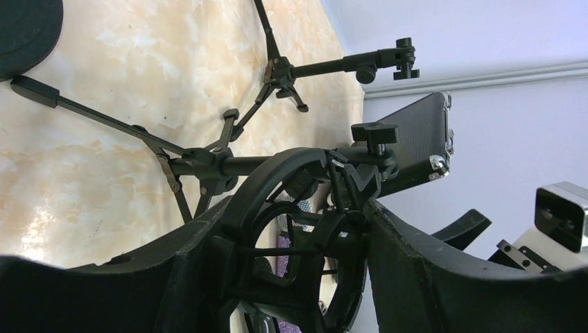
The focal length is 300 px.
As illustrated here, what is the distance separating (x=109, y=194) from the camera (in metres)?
0.222

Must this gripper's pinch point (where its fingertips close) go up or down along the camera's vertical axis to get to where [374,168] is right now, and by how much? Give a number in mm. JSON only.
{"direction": "up", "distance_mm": 18}

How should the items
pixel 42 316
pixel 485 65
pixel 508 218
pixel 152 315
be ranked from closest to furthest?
pixel 42 316 → pixel 152 315 → pixel 508 218 → pixel 485 65

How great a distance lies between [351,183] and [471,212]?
0.205 metres

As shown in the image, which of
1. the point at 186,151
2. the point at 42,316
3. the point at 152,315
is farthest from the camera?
the point at 186,151

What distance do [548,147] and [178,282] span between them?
93.5 centimetres

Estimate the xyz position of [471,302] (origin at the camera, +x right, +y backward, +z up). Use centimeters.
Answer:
(3.2, -5.4, -2.5)

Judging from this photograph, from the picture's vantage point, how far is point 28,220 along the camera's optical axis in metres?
0.178

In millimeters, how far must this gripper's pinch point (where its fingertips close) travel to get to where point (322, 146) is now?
468

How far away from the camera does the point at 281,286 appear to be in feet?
0.328

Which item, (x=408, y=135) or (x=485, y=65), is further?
(x=485, y=65)

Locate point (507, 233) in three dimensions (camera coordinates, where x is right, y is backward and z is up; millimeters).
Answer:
(510, -724, -163)

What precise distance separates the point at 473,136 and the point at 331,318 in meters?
0.853

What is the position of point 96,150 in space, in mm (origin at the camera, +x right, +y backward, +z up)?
(-146, -214, 12)

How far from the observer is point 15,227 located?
17.3 centimetres

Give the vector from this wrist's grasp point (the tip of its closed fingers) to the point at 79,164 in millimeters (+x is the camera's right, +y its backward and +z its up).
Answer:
(-151, -54, 21)

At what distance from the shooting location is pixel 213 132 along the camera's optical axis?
324 millimetres

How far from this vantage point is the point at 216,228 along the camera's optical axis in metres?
0.102

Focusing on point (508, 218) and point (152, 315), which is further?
point (508, 218)

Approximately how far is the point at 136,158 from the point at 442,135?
0.429 m

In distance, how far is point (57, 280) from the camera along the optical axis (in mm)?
41

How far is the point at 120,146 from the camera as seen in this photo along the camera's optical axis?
0.230 m

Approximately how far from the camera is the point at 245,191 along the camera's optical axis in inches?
3.90

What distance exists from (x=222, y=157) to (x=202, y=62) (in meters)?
0.137

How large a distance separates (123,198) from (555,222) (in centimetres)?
34.0

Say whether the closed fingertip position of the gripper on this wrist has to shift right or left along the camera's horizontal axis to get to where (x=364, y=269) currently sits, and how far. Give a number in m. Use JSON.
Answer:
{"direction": "right", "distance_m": 0.030}
